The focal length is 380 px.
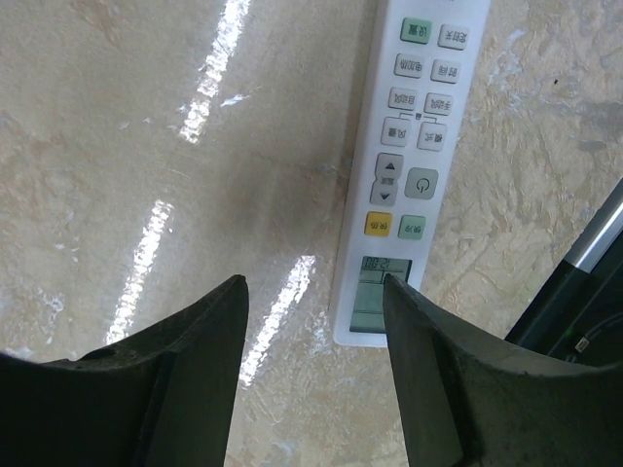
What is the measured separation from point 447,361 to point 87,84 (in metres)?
0.16

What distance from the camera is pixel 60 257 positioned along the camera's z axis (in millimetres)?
167

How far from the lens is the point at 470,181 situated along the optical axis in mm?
171

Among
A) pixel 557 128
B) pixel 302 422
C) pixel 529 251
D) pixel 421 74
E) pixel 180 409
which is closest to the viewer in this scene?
pixel 180 409

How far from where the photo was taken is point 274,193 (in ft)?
0.54

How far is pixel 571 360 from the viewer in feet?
0.63

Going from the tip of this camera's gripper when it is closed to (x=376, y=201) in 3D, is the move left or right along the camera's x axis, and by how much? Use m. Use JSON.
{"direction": "right", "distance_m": 0.024}

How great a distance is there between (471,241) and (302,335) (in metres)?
0.09

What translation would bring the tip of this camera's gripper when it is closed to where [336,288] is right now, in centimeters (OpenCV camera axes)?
(0.9, 0.4, 2.1)

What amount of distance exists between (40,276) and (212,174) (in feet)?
0.30

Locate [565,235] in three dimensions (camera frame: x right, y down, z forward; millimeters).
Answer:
(120, -2, 185)

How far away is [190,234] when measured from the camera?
0.17 metres

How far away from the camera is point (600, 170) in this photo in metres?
0.17

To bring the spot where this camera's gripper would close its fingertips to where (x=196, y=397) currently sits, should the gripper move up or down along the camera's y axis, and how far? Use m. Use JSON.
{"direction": "down", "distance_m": 0.018}

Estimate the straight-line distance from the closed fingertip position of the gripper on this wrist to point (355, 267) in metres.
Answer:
0.02

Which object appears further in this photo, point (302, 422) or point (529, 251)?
point (302, 422)

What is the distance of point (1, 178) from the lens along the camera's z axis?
0.15 m

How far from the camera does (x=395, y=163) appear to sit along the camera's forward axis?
0.478 ft

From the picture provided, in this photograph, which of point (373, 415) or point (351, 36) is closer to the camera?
point (351, 36)

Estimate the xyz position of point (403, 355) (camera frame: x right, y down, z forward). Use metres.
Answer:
(0.025, 0.034, 0.111)

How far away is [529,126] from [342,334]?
122 mm

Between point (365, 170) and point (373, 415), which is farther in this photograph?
point (373, 415)

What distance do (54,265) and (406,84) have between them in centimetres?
16.6

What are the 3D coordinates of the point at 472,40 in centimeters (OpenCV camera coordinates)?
(5.4, -7.0, 13.4)

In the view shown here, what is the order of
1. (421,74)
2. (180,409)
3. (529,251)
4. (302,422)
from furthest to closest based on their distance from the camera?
(302,422)
(529,251)
(421,74)
(180,409)

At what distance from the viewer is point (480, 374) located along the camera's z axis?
6.3cm
